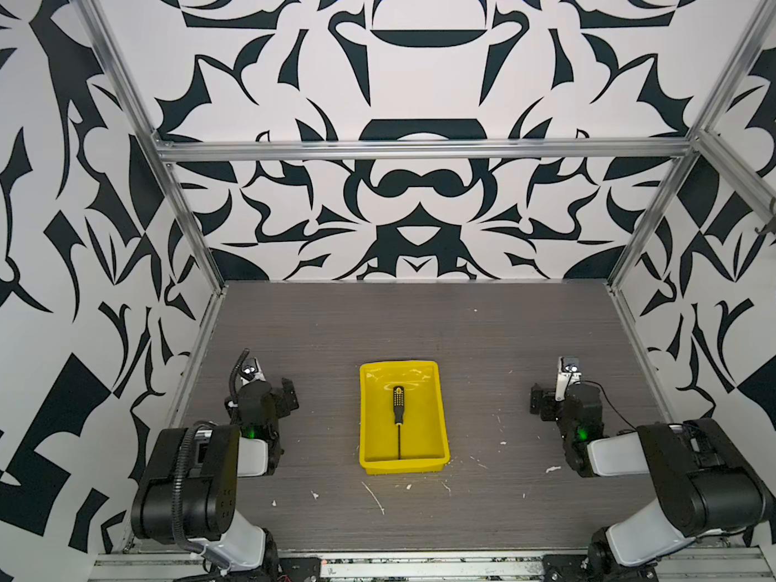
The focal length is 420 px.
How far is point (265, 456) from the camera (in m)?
0.69
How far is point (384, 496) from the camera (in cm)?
85.1
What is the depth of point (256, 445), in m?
0.68
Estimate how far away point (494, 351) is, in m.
1.08
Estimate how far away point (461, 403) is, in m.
0.99
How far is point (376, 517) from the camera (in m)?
0.83
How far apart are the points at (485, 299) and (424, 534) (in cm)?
68.3
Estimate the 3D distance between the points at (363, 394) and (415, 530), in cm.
28.8
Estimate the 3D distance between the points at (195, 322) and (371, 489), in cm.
70.6
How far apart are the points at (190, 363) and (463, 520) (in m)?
0.80
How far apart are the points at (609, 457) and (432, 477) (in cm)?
35.9
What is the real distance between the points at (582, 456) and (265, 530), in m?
0.54
